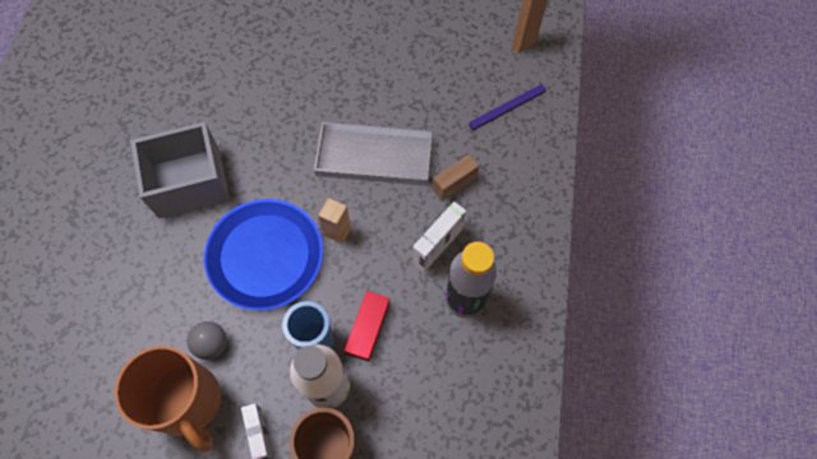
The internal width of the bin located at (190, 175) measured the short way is 7 cm.
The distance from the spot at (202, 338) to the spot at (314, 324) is 12 cm.
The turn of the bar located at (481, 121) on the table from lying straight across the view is 31°.
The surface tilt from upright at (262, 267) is 90°.
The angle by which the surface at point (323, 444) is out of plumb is 90°.
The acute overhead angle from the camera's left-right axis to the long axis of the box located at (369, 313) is 72°.
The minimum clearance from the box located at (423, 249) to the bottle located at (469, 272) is 3 cm.
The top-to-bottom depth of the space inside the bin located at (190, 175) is 6 cm.
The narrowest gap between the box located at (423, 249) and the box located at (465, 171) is 3 cm.
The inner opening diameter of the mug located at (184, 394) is 7 cm.
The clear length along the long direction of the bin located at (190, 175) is 8 cm.
